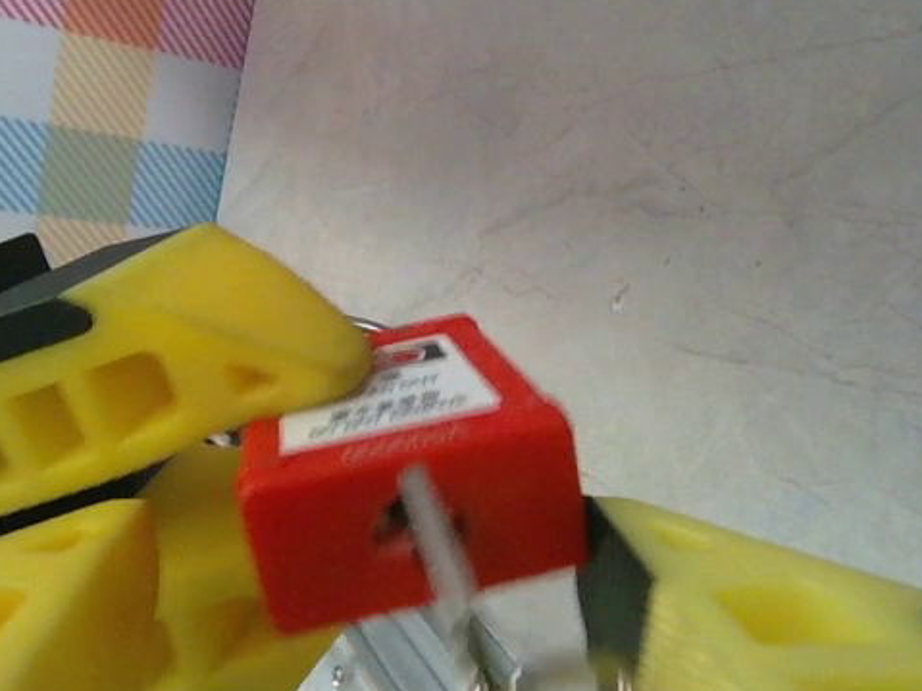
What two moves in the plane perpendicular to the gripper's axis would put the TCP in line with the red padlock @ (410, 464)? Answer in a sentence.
You point straight at the red padlock @ (410, 464) after moving 0.2 inches to the right and 0.7 inches up.
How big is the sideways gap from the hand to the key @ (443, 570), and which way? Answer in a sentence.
The left/right gap between the gripper fingers and the key @ (443, 570) measures 0.3 inches to the right.
